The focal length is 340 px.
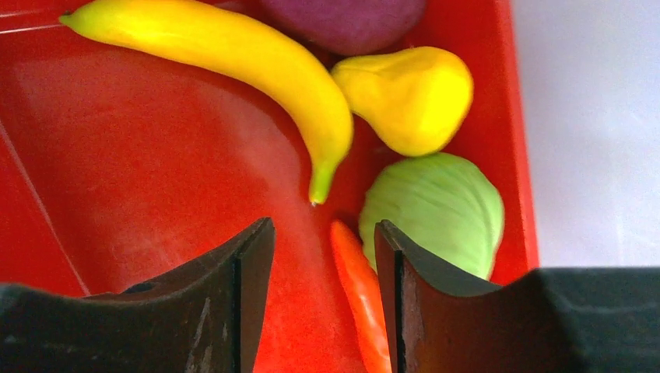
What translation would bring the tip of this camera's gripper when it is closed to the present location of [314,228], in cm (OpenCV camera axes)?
(-1.0, 1.2, 9.1)

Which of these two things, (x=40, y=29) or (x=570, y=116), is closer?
(x=40, y=29)

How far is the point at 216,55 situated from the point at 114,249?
0.399 feet

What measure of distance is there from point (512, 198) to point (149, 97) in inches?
9.46

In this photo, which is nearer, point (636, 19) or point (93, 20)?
point (93, 20)

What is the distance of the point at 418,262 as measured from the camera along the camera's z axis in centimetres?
9.0

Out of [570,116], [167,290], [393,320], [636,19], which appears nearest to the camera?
[167,290]

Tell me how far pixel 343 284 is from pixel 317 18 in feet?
0.57

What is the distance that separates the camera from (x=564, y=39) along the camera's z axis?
0.687 ft

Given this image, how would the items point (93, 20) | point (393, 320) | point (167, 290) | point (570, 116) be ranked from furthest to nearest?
point (570, 116) → point (93, 20) → point (393, 320) → point (167, 290)

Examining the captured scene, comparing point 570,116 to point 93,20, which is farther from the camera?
point 570,116

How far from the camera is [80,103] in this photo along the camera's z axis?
6.81 inches

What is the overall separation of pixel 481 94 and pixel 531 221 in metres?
0.10

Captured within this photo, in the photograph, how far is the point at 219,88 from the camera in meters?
0.20

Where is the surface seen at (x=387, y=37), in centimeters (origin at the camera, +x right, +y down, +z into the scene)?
(3.2, -9.2, 20.9)

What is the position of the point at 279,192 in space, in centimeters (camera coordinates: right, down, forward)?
(-3.8, 0.5, 22.6)

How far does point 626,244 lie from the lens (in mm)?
233

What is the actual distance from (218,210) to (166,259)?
0.135 ft

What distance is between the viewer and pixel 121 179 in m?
0.19

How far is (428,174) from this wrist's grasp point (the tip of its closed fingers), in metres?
0.09

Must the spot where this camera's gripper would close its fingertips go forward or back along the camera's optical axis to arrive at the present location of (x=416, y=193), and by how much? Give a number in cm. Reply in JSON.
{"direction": "forward", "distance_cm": 5.1}

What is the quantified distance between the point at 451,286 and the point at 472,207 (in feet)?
0.46

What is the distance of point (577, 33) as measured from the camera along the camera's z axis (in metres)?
0.20

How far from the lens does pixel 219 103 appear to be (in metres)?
0.20

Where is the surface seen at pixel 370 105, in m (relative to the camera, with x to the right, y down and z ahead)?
(0.021, -0.049, 0.207)

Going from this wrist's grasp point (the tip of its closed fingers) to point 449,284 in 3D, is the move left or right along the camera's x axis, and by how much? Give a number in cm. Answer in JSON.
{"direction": "right", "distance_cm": 3.0}

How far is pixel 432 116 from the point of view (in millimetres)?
198
